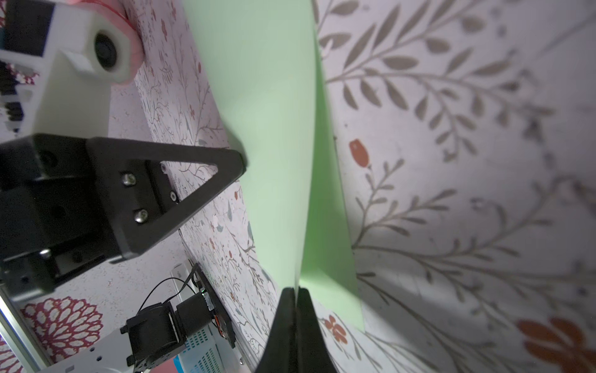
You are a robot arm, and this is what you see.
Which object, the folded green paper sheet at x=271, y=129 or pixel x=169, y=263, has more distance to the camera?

pixel x=169, y=263

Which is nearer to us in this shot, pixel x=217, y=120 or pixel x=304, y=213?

pixel x=304, y=213

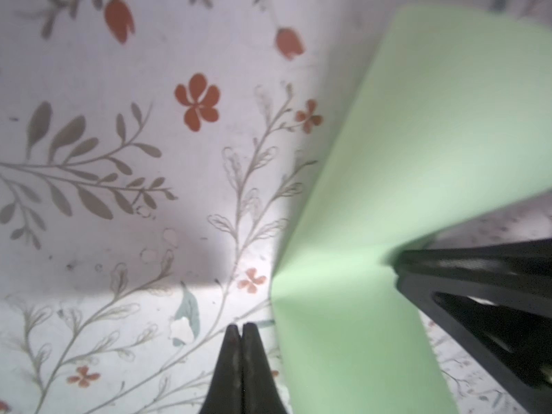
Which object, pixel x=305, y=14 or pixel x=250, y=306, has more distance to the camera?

pixel x=250, y=306

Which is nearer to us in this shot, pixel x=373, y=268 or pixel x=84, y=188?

pixel x=84, y=188

